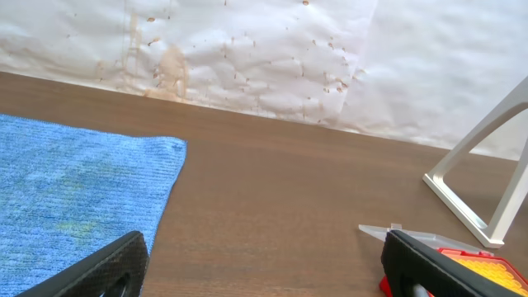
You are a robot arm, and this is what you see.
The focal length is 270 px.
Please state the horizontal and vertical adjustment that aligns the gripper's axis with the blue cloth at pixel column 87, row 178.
left by 23.1 cm, then down by 11.0 cm
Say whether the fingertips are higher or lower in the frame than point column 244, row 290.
higher
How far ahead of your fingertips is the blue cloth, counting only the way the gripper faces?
20.0 cm
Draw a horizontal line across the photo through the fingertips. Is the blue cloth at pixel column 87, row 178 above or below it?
above
